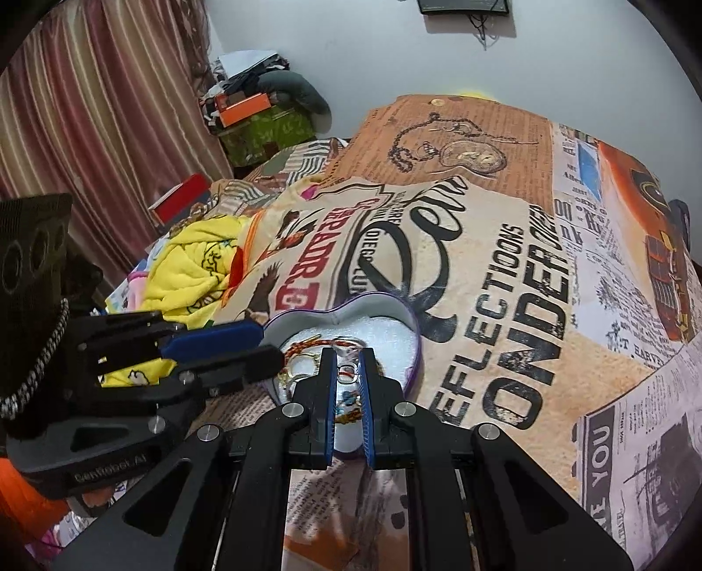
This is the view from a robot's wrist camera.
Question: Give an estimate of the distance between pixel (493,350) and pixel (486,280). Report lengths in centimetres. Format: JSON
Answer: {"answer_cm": 5.4}

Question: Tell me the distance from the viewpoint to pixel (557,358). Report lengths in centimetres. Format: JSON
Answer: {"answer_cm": 13.0}

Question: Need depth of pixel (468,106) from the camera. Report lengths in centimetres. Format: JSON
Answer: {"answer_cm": 47.6}

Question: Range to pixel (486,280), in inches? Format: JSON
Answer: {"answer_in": 7.0}

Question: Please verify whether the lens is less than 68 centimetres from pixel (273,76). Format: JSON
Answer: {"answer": false}

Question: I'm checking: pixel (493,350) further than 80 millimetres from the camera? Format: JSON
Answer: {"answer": true}

